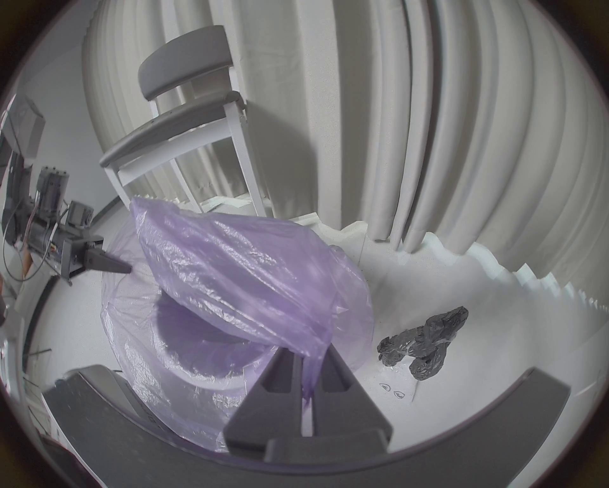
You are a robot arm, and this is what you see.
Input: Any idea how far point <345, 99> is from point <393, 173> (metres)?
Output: About 0.190 metres
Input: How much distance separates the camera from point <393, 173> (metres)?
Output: About 0.324 metres
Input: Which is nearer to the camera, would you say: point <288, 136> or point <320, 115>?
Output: Point <320, 115>
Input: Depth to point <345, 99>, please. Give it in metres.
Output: About 0.268 metres
